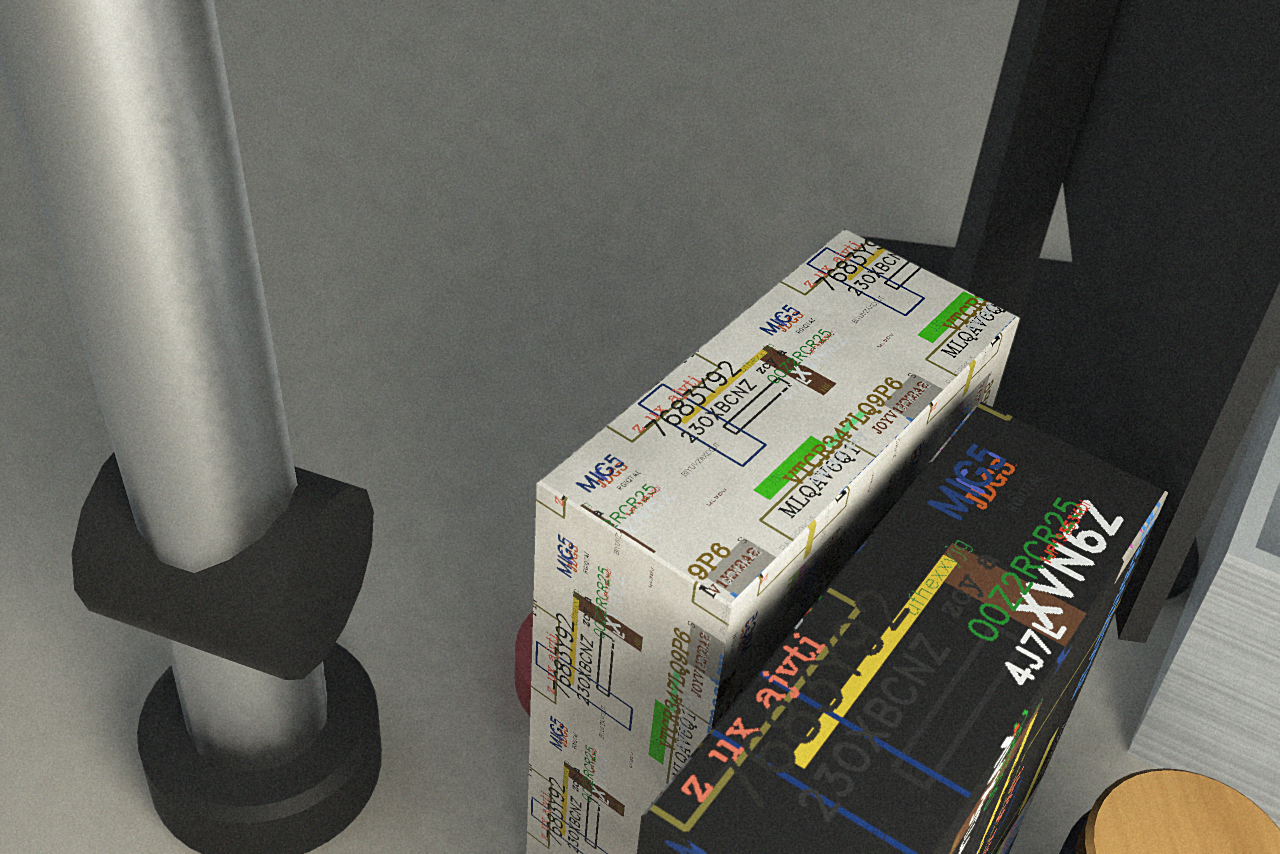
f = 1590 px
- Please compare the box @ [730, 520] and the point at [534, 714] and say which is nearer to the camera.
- the box @ [730, 520]
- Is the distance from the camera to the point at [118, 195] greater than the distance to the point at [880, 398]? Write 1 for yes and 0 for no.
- 0
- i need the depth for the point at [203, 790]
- about 54.0 centimeters
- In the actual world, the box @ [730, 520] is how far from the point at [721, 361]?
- about 6.0 centimeters
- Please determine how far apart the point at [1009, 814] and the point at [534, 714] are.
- about 14.7 centimeters
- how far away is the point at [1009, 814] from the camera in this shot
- about 47.8 centimeters
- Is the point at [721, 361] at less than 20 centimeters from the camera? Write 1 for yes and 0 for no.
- 0
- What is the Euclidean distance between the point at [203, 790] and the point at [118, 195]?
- about 25.1 centimeters
